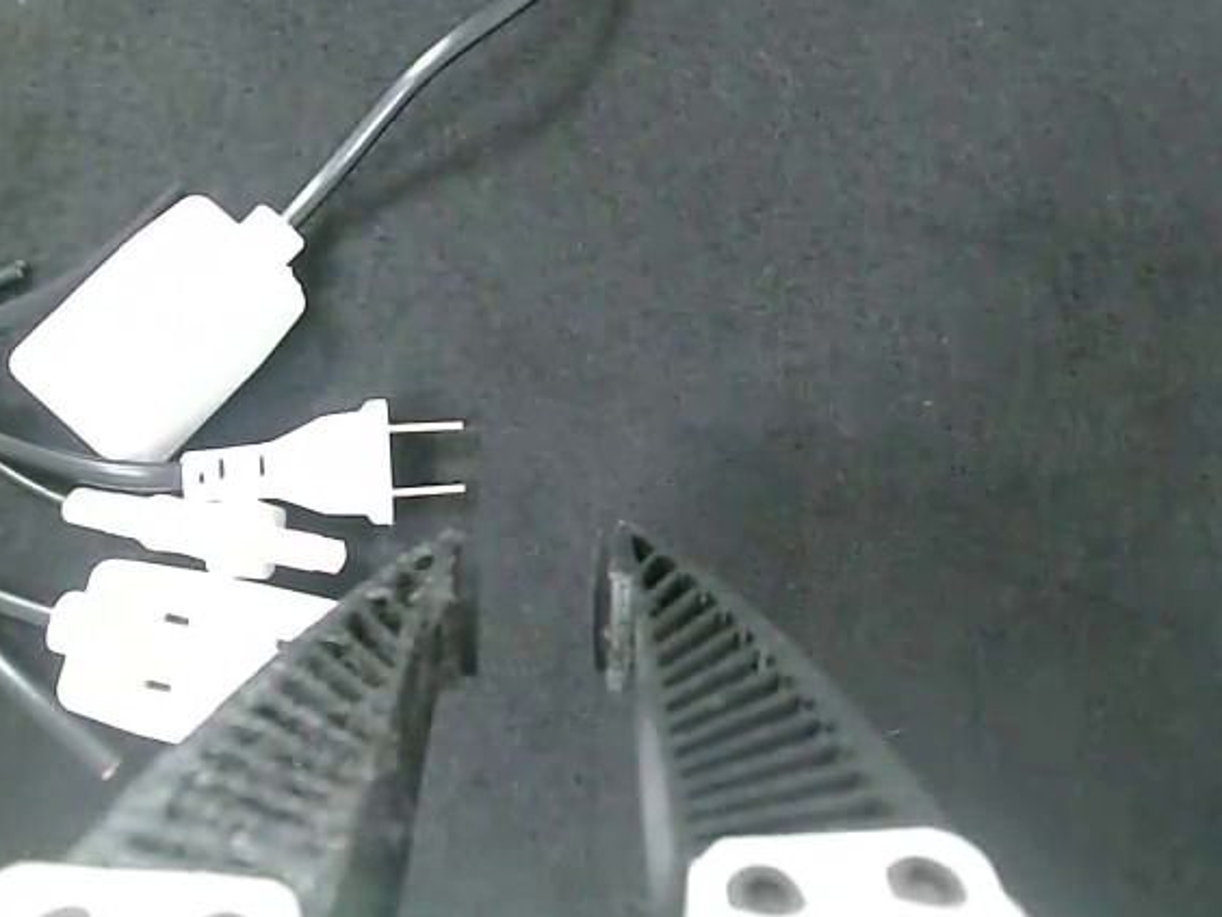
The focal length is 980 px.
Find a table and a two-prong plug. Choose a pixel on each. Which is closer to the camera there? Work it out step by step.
Table: pixel (917, 256), depth ≈ 20.9 cm
Two-prong plug: pixel (321, 462), depth ≈ 18.3 cm
Comparison: 18.3 < 20.9
Closer to the camera: two-prong plug
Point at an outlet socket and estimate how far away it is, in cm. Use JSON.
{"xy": [161, 330], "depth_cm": 18.2}
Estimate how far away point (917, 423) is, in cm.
20.3
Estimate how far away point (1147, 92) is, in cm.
21.7
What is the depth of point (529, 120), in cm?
21.1
